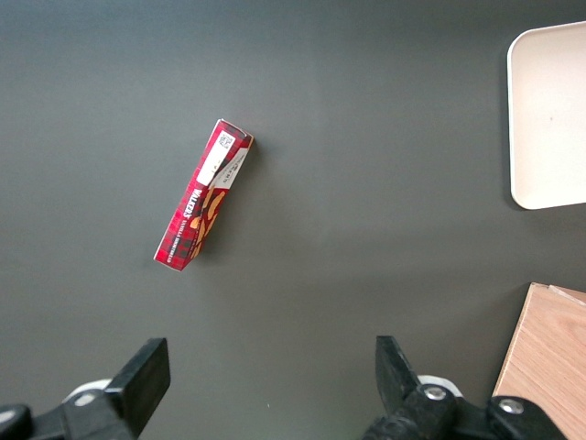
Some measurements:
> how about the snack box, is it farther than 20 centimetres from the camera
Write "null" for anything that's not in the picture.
yep
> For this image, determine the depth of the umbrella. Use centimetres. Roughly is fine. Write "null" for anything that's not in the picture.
null
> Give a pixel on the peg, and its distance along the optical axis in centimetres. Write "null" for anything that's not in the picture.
null
